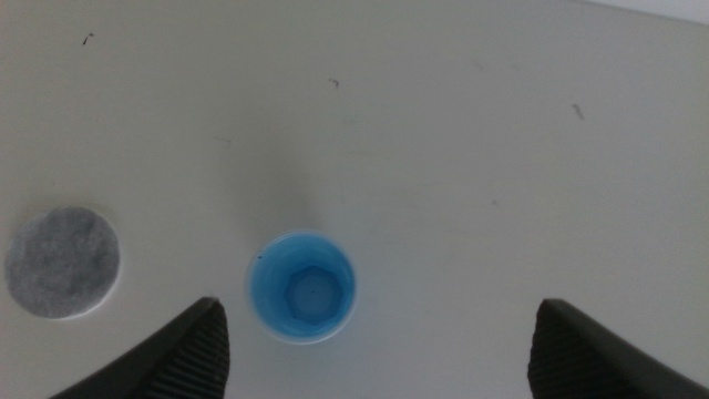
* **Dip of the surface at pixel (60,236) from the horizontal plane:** 6°
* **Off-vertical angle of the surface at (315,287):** 85°
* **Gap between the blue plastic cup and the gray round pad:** 11.5 cm
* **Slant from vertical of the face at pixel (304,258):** 21°
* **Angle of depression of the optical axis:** 76°
